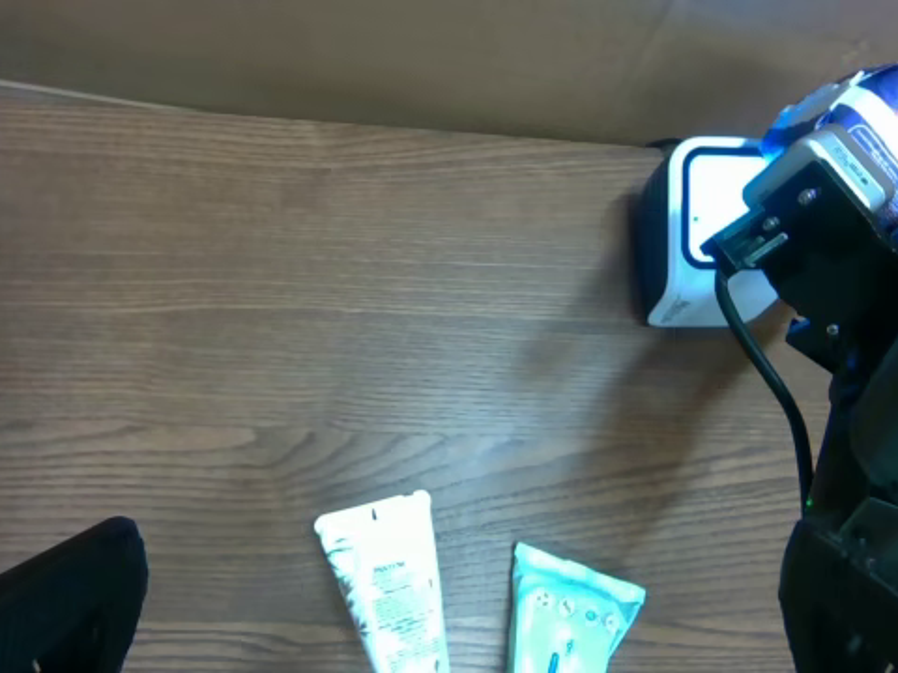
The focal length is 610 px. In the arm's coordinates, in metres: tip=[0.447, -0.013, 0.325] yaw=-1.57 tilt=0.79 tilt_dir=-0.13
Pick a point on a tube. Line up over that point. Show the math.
Tube: pixel (378, 535)
Going straight down, the gripper lands at: (388, 545)
Offset right in the image ≈ -0.006 m
Offset up in the image ≈ 0.006 m
Image right, in the arm's axes = (cos(yaw), sin(yaw)) = (cos(-1.57), sin(-1.57)) = (0.001, -1.000)
Image up, in the arm's axes = (-sin(yaw), cos(yaw)) = (1.000, 0.001)
Move = offset right · image right + offset up · image up = -0.006 · (0.001, -1.000) + 0.006 · (1.000, 0.001) = (0.006, 0.006) m
New position = tip + move = (0.447, -0.013) + (0.006, 0.006) = (0.453, -0.007) m
Length of the move = √(0.006² + 0.006²) = 0.008 m
Lined up to begin with (within 0.02 m)? 0.008 < 0.02, so yes
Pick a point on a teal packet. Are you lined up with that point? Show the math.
Teal packet: pixel (577, 606)
Going straight down, the gripper lands at: (388, 545)
Offset right in the image ≈ 0.122 m
Offset up in the image ≈ -0.037 m
Image right, in the arm's axes = (cos(yaw), sin(yaw)) = (cos(-1.57), sin(-1.57)) = (0.001, -1.000)
Image up, in the arm's axes = (-sin(yaw), cos(yaw)) = (1.000, 0.001)
Move = offset right · image right + offset up · image up = 0.122 · (0.001, -1.000) + (-0.037) · (1.000, 0.001) = (-0.037, -0.122) m
New position = tip + move = (0.447, -0.013) + (-0.037, -0.122) = (0.410, -0.135) m
Length of the move = √((-0.037)² + (-0.122)²) = 0.127 m
Lined up (within 0.02 m)? 0.127 ≥ 0.02, so no
